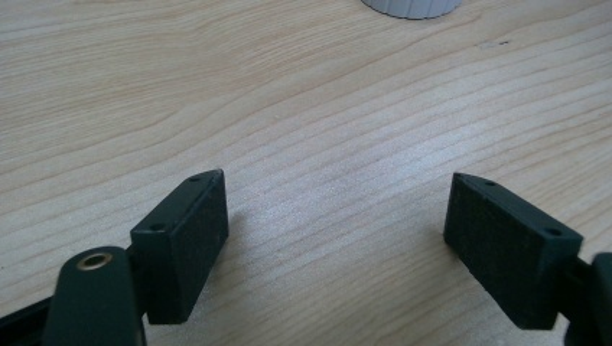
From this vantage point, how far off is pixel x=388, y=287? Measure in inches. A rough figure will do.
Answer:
4 in from the camera.
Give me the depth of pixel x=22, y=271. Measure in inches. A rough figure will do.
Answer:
4 in.
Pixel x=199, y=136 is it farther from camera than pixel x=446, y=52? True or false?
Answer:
False
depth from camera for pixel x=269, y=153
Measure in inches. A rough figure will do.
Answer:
It's roughly 5 in from the lens.
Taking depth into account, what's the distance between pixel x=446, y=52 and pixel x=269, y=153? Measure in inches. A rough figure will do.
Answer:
About 4 in.
